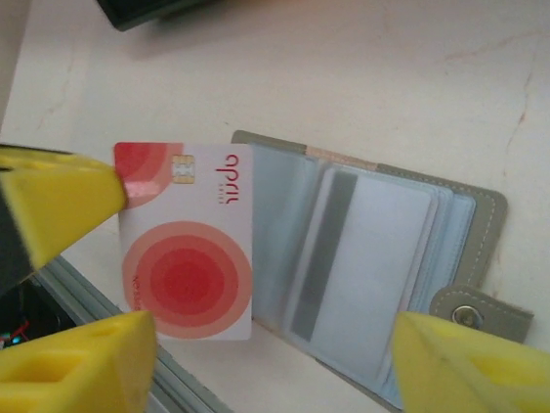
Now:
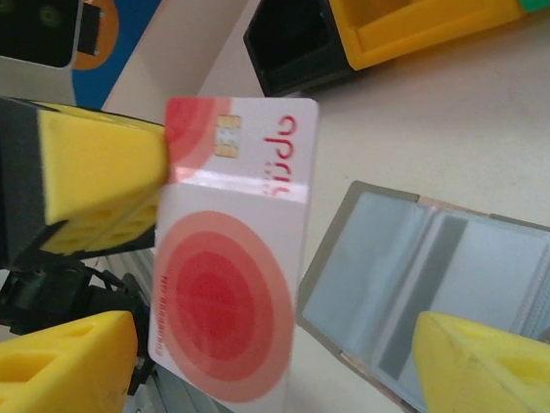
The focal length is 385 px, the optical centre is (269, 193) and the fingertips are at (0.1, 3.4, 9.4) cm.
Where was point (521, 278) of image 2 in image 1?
[410, 235]
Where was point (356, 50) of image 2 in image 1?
out of view
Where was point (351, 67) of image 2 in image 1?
out of view
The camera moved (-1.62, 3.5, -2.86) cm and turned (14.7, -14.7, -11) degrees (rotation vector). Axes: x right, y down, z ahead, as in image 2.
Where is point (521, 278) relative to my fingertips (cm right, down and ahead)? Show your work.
Same point in image 1: (410, 235)
Lens distortion: small
Without the rotation = (410, 235) rotated by (-14.7, 14.7, 11) degrees = (530, 399)
Parallax in y = 399 - 278 = 121 px
Pixels from centre = 399 - 193 = 206 px
Depth = (focal length * move down - pixels from centre * move ahead) / parallax = (385 * 3.5 - 206 * (-2.86)) / 121 = (1347.5 - (-589.16)) / 121 = 1936.66 / 121 = 16.0 cm
Right of the camera = (x - centre x) * depth / focal length = (521 - 269) * 16.0 / 385 = 10.5 cm
Down from the camera = (y - centre y) * depth / focal length = (278 - 193) * 16.0 / 385 = 3.5 cm
From the fingertips = (right, down, depth) - fingertips = (10.5, 3.5, 16.0) - (0.1, 3.4, 9.4) = (10.4, 0.1, 6.6) cm
Would the fingertips close on that exact spot? no
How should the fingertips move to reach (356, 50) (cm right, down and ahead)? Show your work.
Same point in image 1: out of view, so can't triangulate
Depth by eye: about 28.8 cm
Right of the camera = (x - centre x) * depth / focal length = (356 - 269) * 28.8 / 385 = 6.5 cm
Down from the camera = (y - centre y) * depth / focal length = (50 - 193) * 28.8 / 385 = -10.7 cm
From the fingertips = (right, down, depth) - fingertips = (6.5, -10.7, 28.8) - (0.1, 3.4, 9.4) = (6.4, -14.1, 19.4) cm
Would the fingertips close on that exact spot? no
